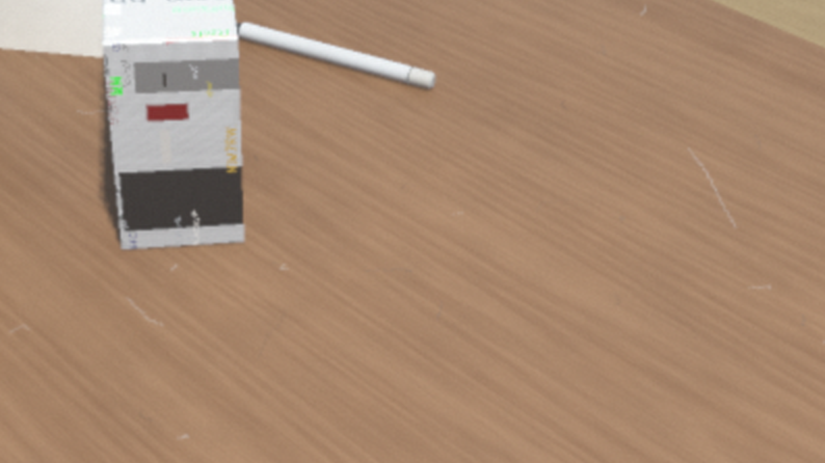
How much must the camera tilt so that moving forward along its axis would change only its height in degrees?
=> ~53 degrees.
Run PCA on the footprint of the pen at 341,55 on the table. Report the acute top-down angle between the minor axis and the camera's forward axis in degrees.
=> ~24 degrees.
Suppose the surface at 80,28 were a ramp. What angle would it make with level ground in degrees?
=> ~90 degrees.
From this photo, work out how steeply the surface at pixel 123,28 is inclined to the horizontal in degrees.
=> ~0 degrees.
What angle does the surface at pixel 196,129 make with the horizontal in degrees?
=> ~90 degrees.
